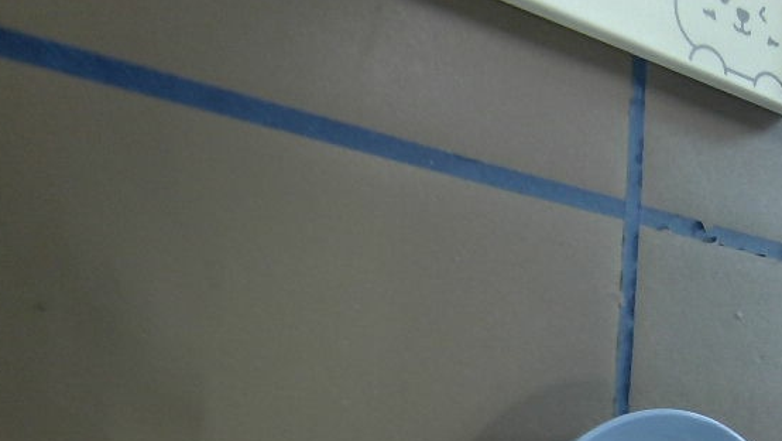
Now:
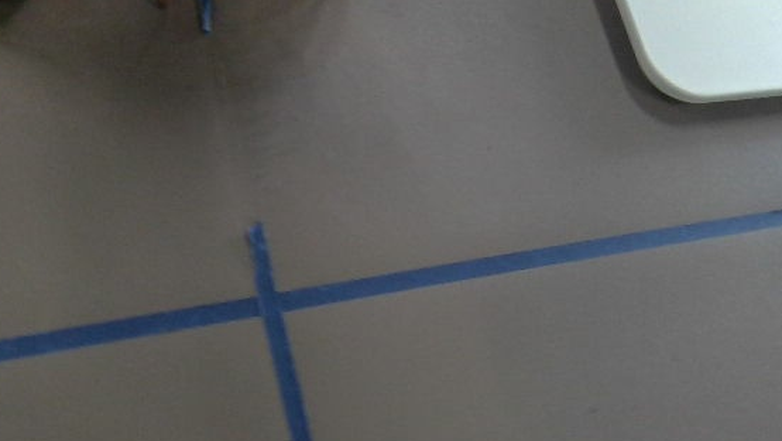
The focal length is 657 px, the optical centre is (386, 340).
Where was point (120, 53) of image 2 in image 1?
out of view
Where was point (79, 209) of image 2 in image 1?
out of view
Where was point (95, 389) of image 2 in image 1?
out of view
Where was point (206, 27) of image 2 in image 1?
out of view
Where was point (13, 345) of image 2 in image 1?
out of view
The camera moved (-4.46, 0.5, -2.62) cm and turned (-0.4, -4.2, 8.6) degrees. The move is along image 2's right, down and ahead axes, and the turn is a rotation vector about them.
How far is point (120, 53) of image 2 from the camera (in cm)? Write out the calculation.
In image 1: out of view, so can't triangulate
Depth by eye ≈ 32.4 cm
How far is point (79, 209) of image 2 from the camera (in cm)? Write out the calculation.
In image 1: out of view, so can't triangulate
Depth by eye ≈ 30.3 cm
